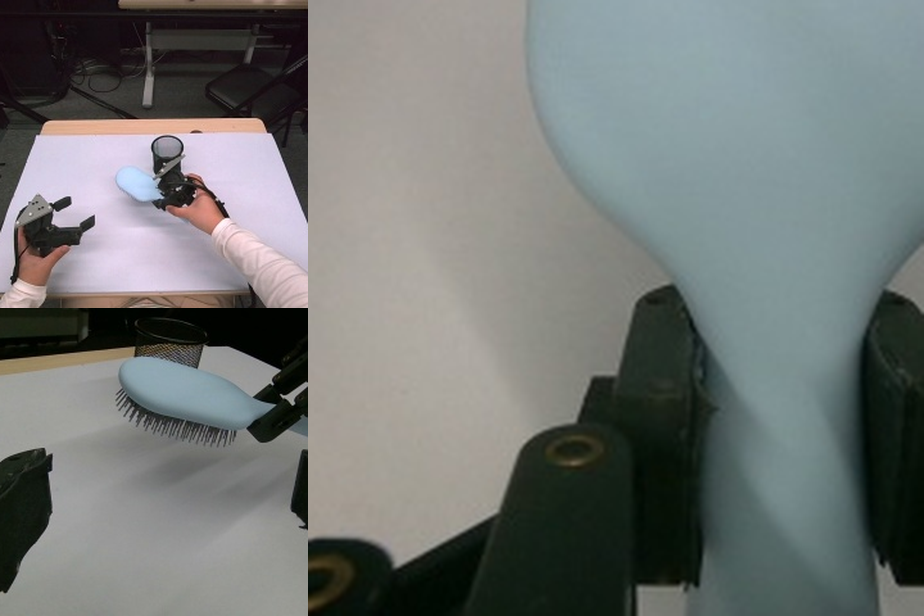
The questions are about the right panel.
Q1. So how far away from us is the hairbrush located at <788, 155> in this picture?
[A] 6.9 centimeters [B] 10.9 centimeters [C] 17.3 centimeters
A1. A

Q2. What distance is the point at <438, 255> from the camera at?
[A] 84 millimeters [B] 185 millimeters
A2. B

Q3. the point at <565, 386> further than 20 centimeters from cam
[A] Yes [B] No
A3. B

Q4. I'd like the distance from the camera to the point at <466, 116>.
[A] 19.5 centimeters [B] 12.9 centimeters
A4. A

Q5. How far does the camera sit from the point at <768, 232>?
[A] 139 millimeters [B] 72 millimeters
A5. B

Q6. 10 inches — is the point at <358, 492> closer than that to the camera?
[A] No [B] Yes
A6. B

